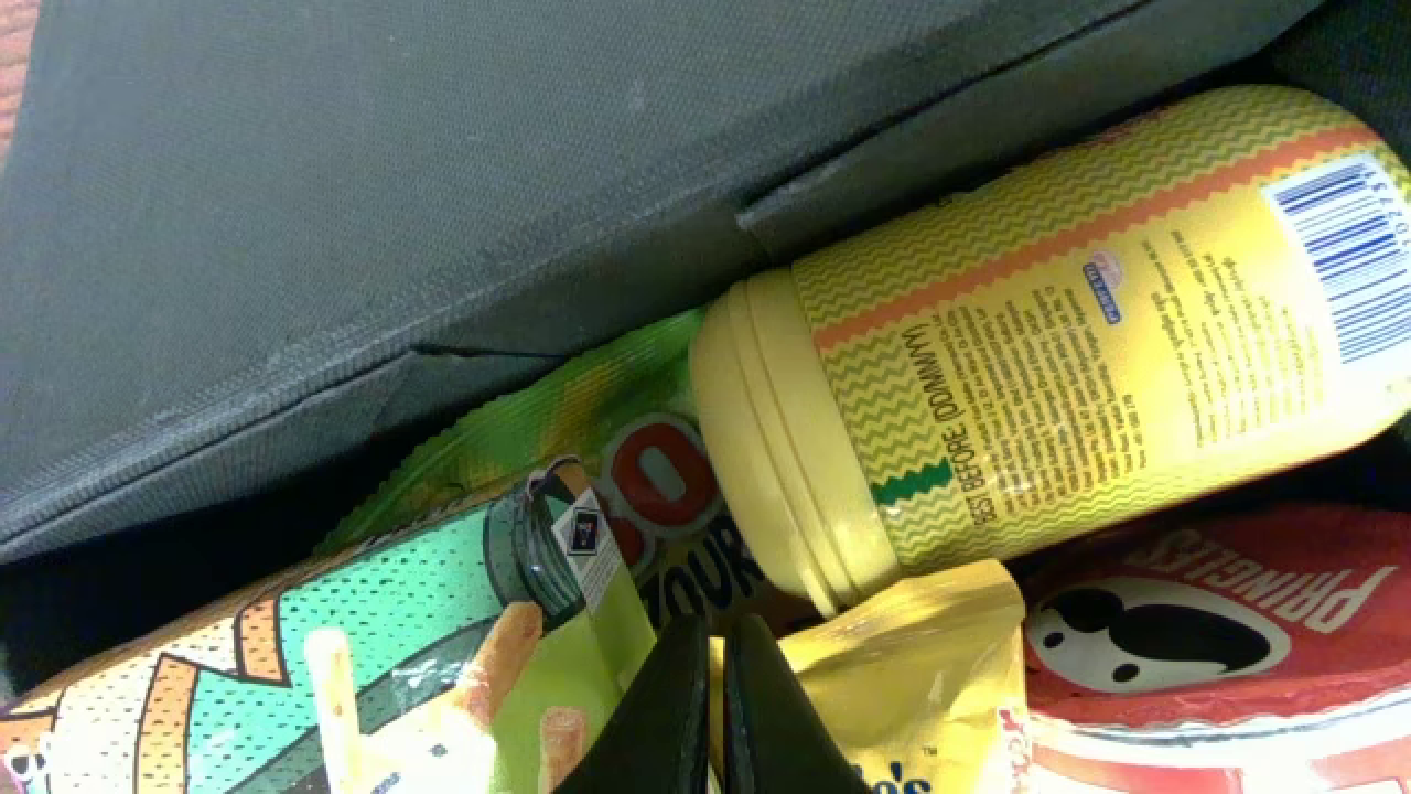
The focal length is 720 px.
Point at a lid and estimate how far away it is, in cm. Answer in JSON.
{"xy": [790, 477], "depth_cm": 9.5}
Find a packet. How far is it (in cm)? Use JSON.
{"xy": [909, 669], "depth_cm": 9.7}
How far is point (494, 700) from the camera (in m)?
0.086
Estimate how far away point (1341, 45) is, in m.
0.083
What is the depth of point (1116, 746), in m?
0.087
